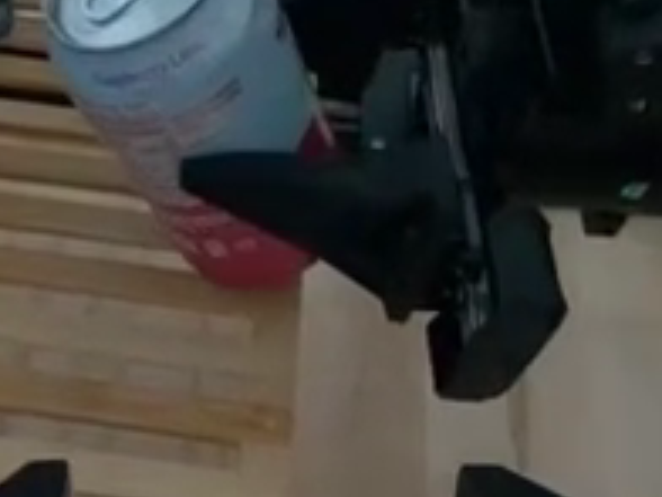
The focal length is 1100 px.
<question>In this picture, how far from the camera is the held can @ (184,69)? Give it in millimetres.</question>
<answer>289 mm.</answer>
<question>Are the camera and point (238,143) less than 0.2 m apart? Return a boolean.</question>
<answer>False</answer>
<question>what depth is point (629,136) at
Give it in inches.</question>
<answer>13 in.</answer>
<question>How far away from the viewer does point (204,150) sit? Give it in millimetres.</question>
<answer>310 mm.</answer>
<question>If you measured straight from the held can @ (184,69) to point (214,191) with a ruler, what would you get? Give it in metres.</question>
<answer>0.04 m.</answer>
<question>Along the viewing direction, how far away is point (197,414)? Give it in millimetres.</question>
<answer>342 mm.</answer>
